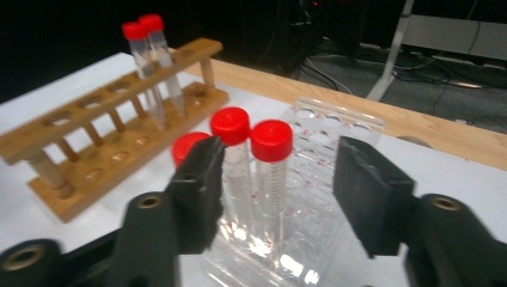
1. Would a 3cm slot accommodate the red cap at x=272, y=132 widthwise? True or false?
true
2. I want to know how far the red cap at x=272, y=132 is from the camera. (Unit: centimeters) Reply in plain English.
12.3cm or so.
